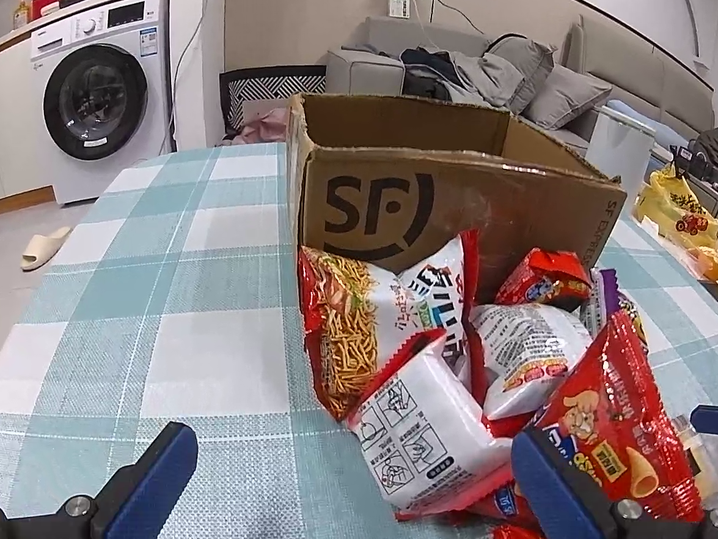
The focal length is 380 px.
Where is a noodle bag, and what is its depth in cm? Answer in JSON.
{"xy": [362, 311], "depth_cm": 17.0}
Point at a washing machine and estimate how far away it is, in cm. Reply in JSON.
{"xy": [100, 65], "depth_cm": 97.9}
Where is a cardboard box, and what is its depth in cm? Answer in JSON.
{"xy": [385, 175], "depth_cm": 17.5}
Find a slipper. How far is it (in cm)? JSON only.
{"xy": [43, 247], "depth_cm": 102.8}
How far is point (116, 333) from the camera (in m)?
0.214
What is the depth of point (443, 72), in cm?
132.7
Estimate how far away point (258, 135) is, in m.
1.784
